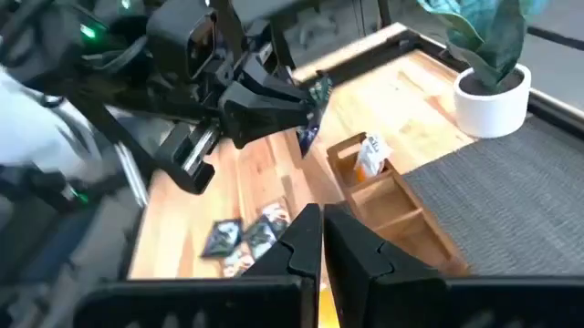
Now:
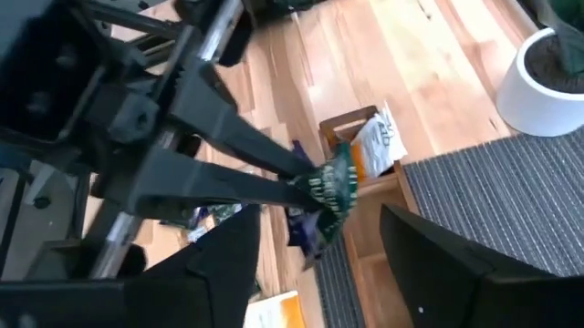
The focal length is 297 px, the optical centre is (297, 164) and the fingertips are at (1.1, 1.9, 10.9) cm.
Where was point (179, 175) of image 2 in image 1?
[244, 98]
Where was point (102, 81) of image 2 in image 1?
[212, 59]
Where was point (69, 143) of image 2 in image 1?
[196, 82]
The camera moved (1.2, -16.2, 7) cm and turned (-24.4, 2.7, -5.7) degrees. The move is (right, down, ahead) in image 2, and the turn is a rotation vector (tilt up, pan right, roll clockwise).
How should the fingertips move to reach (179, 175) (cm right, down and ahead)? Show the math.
Match in image 1: (244, 98)
Lens distortion: small
Corrected for the turn = (244, 98) rotated by (24.4, -2.7, 5.7) degrees = (231, -68)
Disparity in y = -68 − 175 = -243 px
Pixels from centre = -68 − 164 = -232 px
Depth = (focal length × move down − pixels from centre × move ahead) ÷ disparity = (297 × (-16.2) − (-232) × 7) ÷ (-243) = (-4811.4 − (-1624)) ÷ (-243) = -3187.4 ÷ (-243) = 13.1 cm
Right of the camera = (x − centre x) × depth ÷ focal length = (179 − 297) × 13.1 ÷ 297 = -5.2 cm
Down from the camera = (y − centre y) × depth ÷ focal length = (175 − 164) × 13.1 ÷ 297 = 0.5 cm
From the fingertips = (right, down, depth) − fingertips = (-5.2, 0.5, 13.1) − (1.1, 1.9, 10.9) = (-6.3, -1.4, 2.2) cm
Between the fingers? no
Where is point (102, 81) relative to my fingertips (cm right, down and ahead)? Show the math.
Match in image 1: (212, 59)
Lens distortion: small
Corrected for the turn = (212, 59) rotated by (24.4, -2.7, 5.7) degrees = (189, -139)
Disparity in y = -139 − 81 = -220 px
Pixels from centre = -139 − 164 = -303 px
Depth = (focal length × move down − pixels from centre × move ahead) ÷ disparity = (297 × (-16.2) − (-303) × 7) ÷ (-220) = (-4811.4 − (-2121)) ÷ (-220) = -2690.4 ÷ (-220) = 12.2 cm
Right of the camera = (x − centre x) × depth ÷ focal length = (102 − 297) × 12.2 ÷ 297 = -8.0 cm
Down from the camera = (y − centre y) × depth ÷ focal length = (81 − 164) × 12.2 ÷ 297 = -3.4 cm
From the fingertips = (right, down, depth) − fingertips = (-8.0, -3.4, 12.2) − (1.1, 1.9, 10.9) = (-9.1, -5.3, 1.3) cm
Between the fingers? no
